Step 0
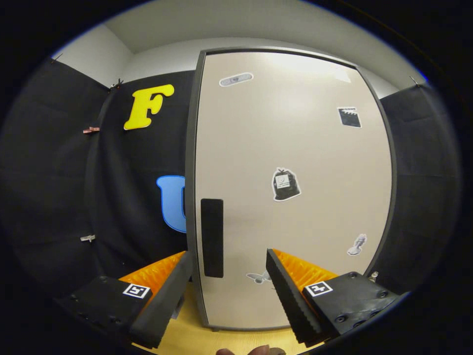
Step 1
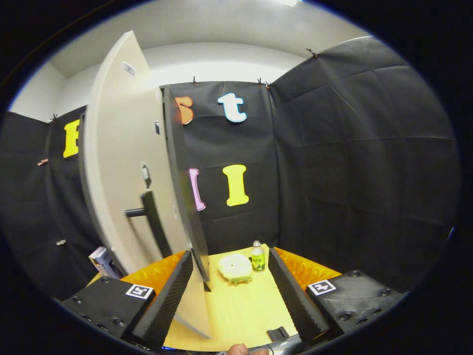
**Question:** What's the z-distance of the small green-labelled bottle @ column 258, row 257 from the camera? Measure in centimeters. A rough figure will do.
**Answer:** 63 centimetres from the camera.

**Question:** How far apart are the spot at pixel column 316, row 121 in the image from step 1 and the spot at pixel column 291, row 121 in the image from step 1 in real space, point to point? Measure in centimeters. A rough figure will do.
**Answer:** Approximately 21 centimetres.

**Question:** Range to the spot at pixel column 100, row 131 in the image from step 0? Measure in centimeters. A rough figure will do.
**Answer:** It's roughly 66 centimetres from the lens.

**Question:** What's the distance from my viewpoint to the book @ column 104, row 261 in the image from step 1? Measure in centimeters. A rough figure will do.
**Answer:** Approximately 46 centimetres.

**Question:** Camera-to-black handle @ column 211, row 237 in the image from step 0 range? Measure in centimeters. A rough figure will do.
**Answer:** The black handle @ column 211, row 237 in the image from step 0 sits about 24 centimetres away.

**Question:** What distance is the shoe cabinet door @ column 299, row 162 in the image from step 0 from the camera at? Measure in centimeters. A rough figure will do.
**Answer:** Close to 23 centimetres.

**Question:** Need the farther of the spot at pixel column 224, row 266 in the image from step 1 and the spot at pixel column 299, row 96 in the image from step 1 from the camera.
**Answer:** The spot at pixel column 299, row 96 in the image from step 1, it's more distant.

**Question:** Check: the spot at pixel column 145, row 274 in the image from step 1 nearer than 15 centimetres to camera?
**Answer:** yes

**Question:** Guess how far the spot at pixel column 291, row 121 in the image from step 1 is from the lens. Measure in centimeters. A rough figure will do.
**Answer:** I'd say 97 centimetres.

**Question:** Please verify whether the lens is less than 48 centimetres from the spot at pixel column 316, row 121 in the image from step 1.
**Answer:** no

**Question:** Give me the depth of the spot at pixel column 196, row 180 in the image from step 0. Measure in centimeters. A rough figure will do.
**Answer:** 24 centimetres from the camera.

